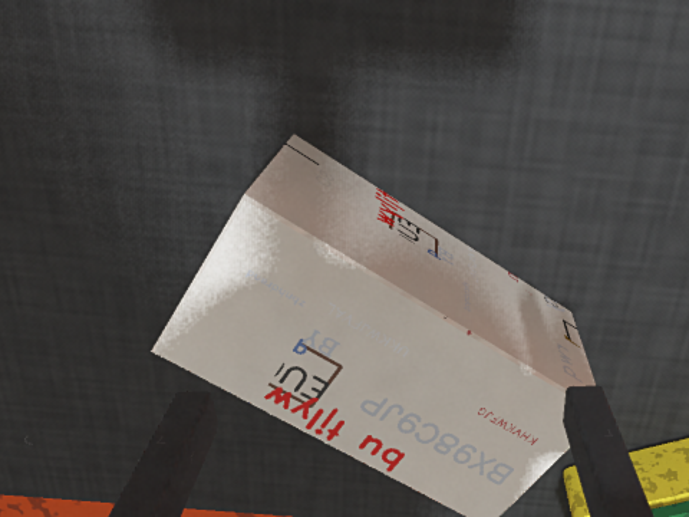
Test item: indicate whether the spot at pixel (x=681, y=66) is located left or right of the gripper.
right
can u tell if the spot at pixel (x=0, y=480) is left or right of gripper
left
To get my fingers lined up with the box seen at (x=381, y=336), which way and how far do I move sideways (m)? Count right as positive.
-0.003
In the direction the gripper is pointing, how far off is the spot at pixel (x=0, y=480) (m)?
0.075
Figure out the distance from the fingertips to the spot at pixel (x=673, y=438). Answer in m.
0.132
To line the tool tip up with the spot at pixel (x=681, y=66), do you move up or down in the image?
up
